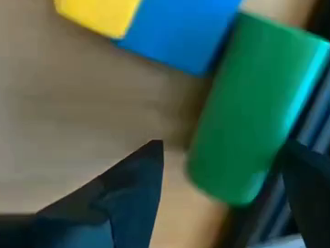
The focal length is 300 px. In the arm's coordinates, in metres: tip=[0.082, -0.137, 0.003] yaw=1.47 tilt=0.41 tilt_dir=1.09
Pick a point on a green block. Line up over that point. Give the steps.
Green block: pixel (257, 107)
Going straight down, the gripper lands at: (224, 152)
Error right in the image ~ 0.005 m
Error up in the image ~ 0.023 m
Image right, in the arm's axes = (cos(yaw), sin(yaw)) = (cos(1.47), sin(1.47)) = (0.101, 0.995)
Image up, in the arm's axes = (-sin(yaw), cos(yaw)) = (-0.995, 0.101)
Move = error right * image right + error up * image up = 0.005 * (0.101, 0.995) + 0.023 * (-0.995, 0.101) = (-0.022, 0.007) m
Goal = tip + move = (0.082, -0.137) + (-0.022, 0.007) = (0.060, -0.130) m
Distance to move = sqrt((-0.022)**2 + 0.007**2) = 0.023 m
Lined up already (within 0.02 m)? 0.023 >= 0.02, so no
